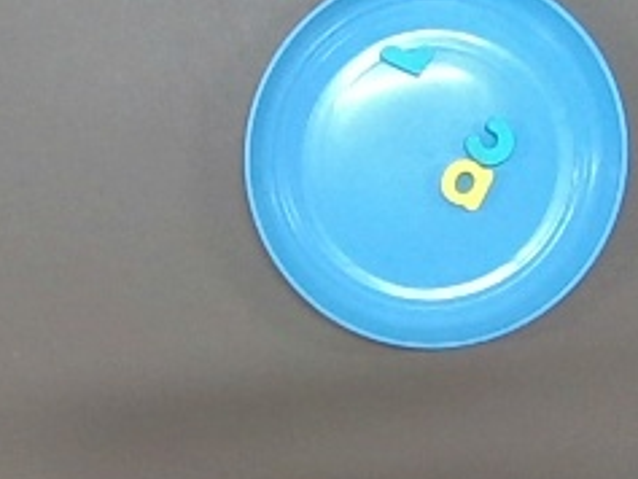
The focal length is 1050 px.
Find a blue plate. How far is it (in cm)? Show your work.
Location: (437, 162)
Edges: (264, 241), (606, 71)
Apparent span = √((606 − 264)² + (241 − 71)²) = 382 px
True span ≈ 19.5 cm
Depth = focal length × true span ÷ apparent span = 1050 × 19.5 ÷ 382 = 53.6 cm
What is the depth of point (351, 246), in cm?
56.1
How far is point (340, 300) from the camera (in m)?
0.56
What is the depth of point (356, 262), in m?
0.56
